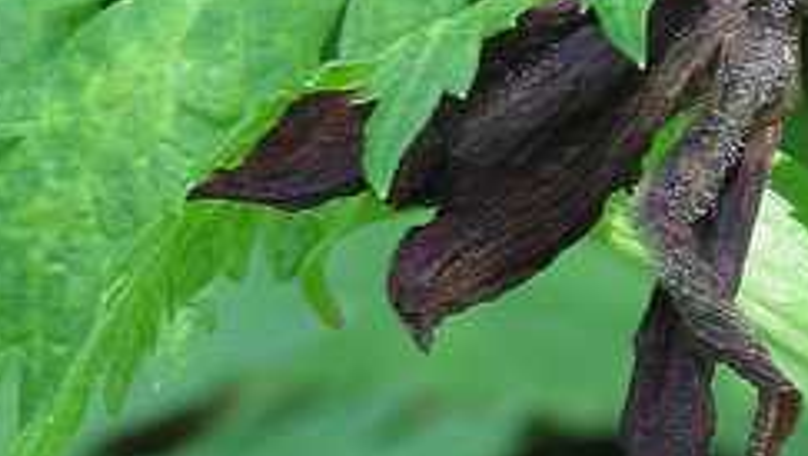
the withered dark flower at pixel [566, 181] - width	28 millimetres.
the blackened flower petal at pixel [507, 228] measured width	7 millimetres.
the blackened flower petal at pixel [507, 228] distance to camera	259 millimetres.
